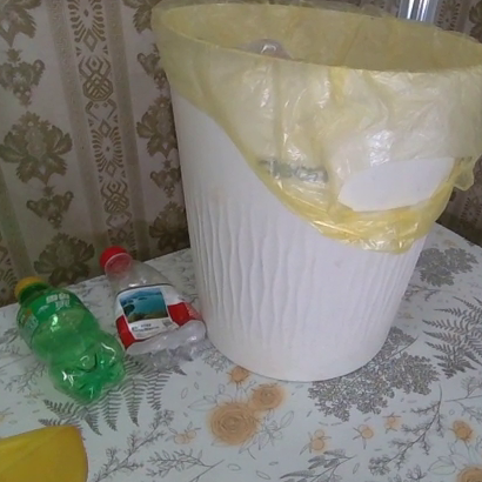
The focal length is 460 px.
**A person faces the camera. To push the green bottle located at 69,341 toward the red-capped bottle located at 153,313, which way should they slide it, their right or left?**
left

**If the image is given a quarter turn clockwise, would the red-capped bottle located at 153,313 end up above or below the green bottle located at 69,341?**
below

